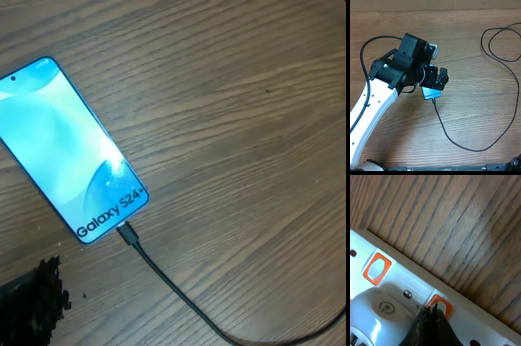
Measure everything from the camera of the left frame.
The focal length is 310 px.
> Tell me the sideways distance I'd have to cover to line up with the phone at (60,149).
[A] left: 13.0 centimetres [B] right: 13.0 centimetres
A
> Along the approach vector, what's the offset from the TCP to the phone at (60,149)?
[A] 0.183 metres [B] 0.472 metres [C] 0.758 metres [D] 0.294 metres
A
